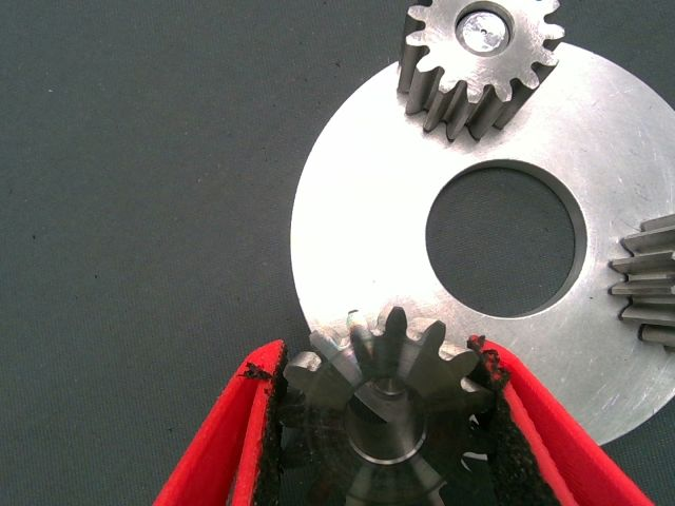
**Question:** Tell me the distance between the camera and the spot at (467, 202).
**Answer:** 5.5 inches

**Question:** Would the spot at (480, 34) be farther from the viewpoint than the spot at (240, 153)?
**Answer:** no

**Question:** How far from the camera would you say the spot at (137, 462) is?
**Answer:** 5.0 inches

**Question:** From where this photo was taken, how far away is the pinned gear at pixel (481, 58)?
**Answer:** 4.3 inches

